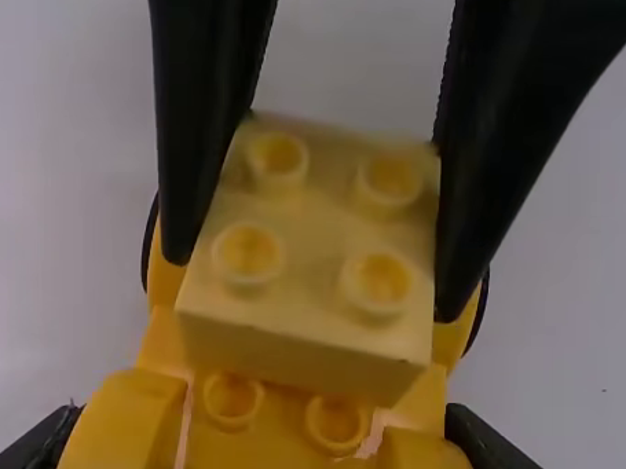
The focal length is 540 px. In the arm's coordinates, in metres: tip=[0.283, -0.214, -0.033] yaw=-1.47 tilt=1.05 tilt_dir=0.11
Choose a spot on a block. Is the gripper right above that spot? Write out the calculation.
Block: pixel (313, 231)
Where the gripper would land: (249, 438)
Offset right in the picture ~ 0.010 m
Offset up in the picture ~ 0.020 m
Picture right, in the arm's axes = (cos(yaw), sin(yaw)) = (cos(-1.47), sin(-1.47)) = (0.101, -0.995)
Picture up, in the arm's axes = (-sin(yaw), cos(yaw)) = (0.995, 0.101)
Move = offset right * picture right + offset up * picture up = 0.010 * (0.101, -0.995) + 0.020 * (0.995, 0.101) = (0.021, -0.008) m
Goal = tip + move = (0.283, -0.214) + (0.021, -0.008) = (0.304, -0.222) m
Length of the move = sqrt(0.021**2 + (-0.008)**2) = 0.022 m
Lined up (within 0.02 m)? 0.022 >= 0.02, so no
